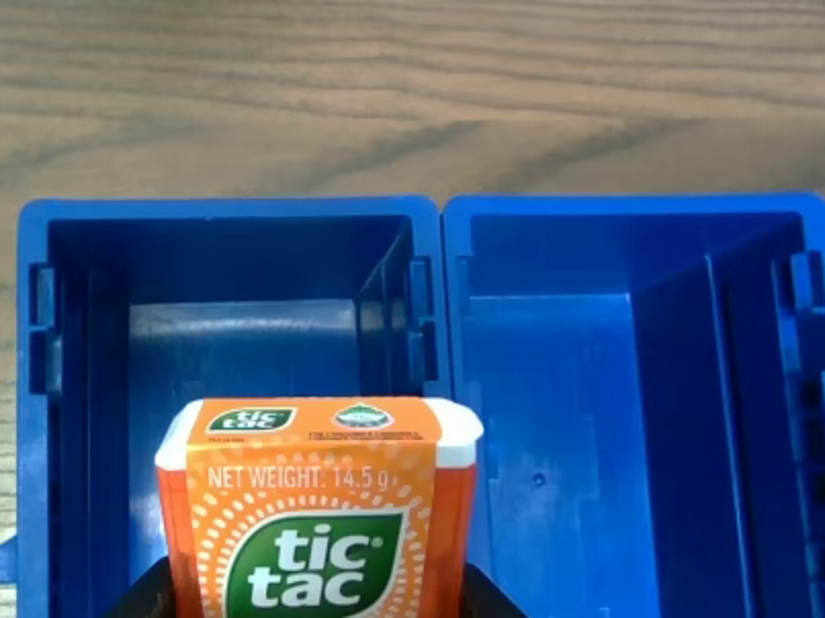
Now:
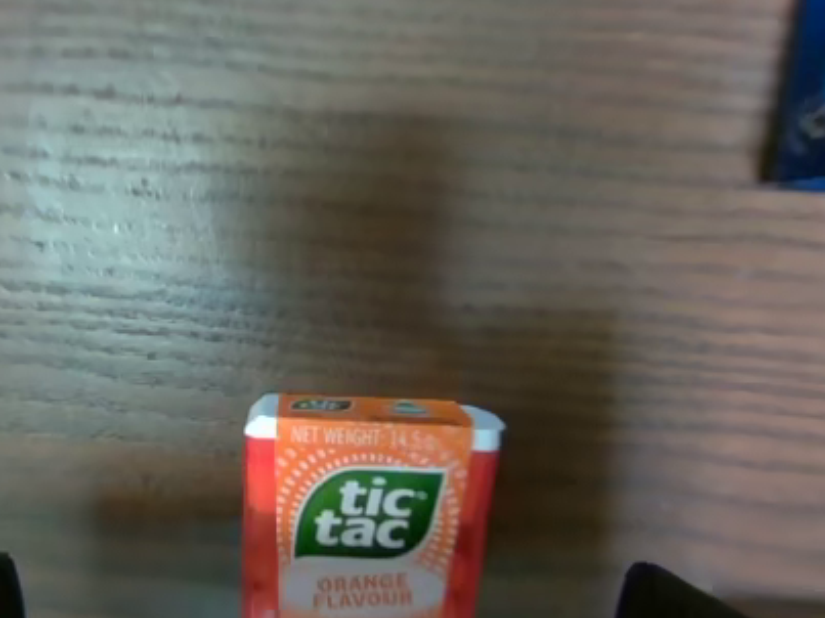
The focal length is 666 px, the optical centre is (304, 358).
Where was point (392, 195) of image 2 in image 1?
out of view
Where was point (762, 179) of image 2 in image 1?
out of view
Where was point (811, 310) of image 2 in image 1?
out of view
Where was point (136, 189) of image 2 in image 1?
out of view
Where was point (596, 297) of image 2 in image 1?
out of view
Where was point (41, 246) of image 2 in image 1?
out of view
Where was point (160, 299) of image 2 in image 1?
out of view
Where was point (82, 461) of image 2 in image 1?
out of view
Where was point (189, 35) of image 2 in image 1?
out of view
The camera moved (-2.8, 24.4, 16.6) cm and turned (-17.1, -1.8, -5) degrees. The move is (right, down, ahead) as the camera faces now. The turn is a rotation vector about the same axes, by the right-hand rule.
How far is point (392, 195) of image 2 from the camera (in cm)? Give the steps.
In image 1: out of view, so can't triangulate
Estimated depth ≈ 10.5 cm
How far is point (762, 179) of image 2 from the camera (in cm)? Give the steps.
In image 1: out of view, so can't triangulate
Estimated depth ≈ 10.6 cm
